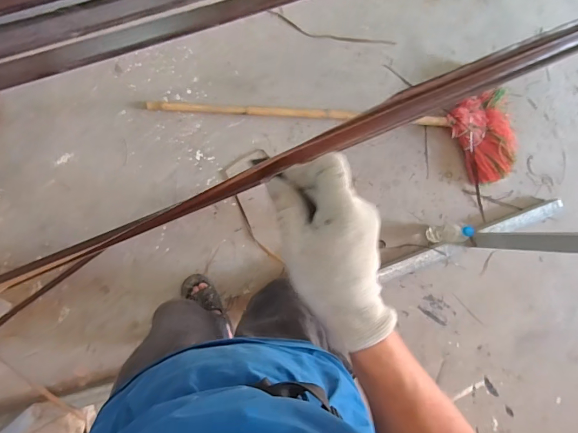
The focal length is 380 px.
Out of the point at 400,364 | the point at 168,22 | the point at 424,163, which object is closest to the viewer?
the point at 400,364

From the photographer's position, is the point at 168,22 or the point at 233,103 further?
the point at 233,103

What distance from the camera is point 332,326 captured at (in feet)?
0.88

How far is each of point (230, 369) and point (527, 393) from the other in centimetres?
138.6

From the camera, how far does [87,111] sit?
1.17 metres

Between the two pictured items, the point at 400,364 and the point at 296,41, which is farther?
the point at 296,41

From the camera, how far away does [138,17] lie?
36.4 cm

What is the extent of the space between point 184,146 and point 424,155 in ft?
2.69

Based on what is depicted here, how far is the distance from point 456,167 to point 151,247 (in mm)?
1074

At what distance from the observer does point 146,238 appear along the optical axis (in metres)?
1.19

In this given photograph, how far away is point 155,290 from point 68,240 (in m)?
0.30

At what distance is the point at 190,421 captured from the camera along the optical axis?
264 mm

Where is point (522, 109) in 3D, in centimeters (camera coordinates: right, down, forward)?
(86.5, -39.7, 140.0)

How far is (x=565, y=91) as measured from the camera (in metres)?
1.39

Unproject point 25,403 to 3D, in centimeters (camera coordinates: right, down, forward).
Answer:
(-76.0, 53.8, 110.0)

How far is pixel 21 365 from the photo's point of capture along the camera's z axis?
111.2 cm

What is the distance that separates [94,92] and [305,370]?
1.08 m

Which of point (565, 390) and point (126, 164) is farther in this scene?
point (565, 390)

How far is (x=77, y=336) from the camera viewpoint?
3.791 ft

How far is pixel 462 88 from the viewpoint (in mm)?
330

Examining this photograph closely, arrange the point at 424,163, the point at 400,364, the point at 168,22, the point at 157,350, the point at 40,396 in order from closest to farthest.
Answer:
the point at 400,364 < the point at 168,22 < the point at 157,350 < the point at 40,396 < the point at 424,163

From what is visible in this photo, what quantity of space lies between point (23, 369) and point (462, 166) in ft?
5.07

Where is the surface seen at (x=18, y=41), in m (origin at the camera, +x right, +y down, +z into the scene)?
(-0.240, -0.156, 0.339)
